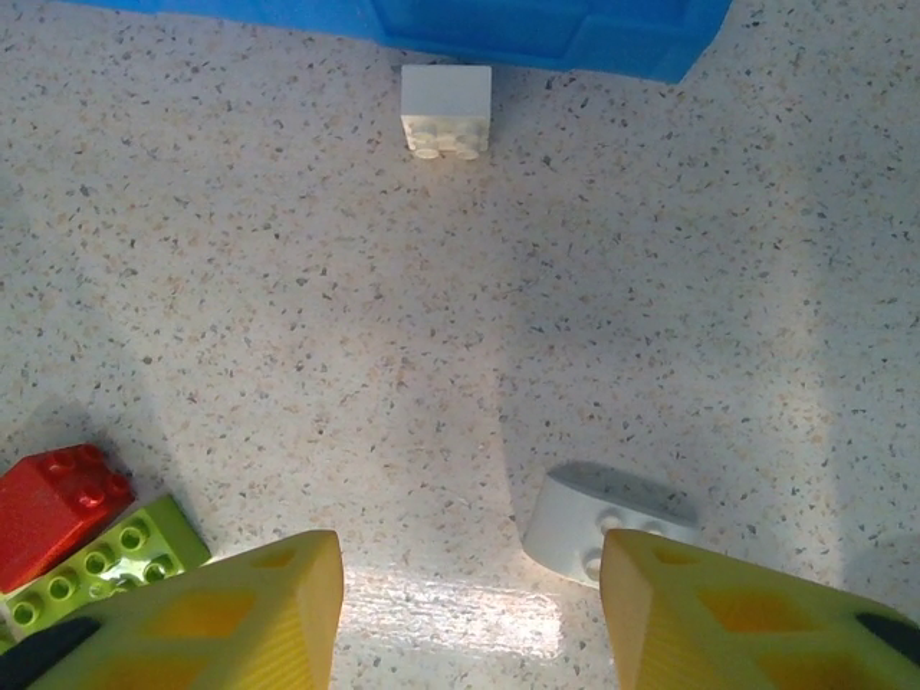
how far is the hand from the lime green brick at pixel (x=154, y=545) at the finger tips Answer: About 168 millimetres.
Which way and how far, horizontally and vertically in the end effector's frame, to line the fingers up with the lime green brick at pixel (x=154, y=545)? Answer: Left: 116 millimetres / down: 85 millimetres.
